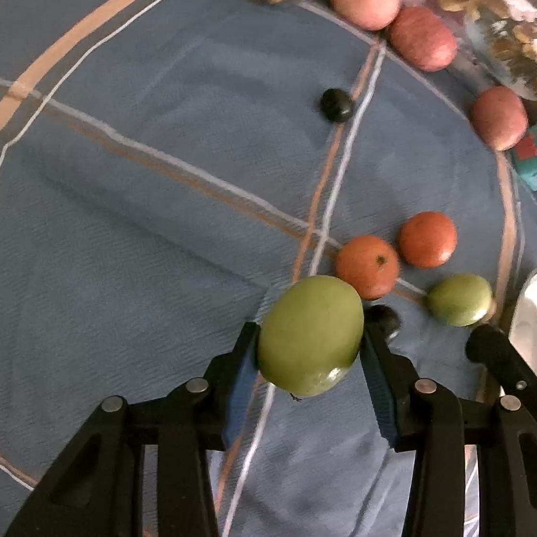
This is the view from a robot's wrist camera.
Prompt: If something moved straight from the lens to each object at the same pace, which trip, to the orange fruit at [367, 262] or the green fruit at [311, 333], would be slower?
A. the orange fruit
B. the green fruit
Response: A

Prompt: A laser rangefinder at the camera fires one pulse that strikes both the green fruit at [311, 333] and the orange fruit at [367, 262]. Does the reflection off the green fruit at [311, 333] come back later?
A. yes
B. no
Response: B

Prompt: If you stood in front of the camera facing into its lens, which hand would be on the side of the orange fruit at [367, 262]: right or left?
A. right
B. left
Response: B

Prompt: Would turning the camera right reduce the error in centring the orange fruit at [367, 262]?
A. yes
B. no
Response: A

